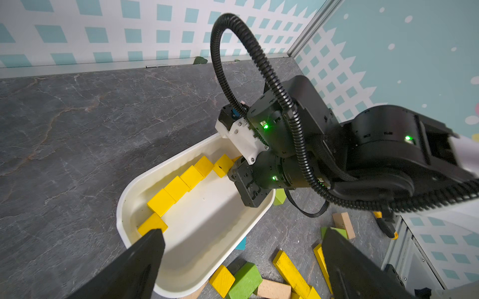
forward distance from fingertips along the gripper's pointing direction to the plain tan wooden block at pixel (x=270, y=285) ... 10.1 cm
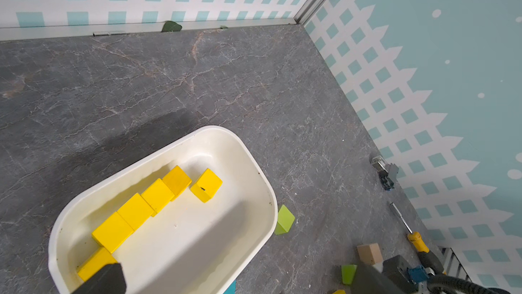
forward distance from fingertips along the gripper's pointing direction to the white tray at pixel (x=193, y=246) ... 16.5 cm
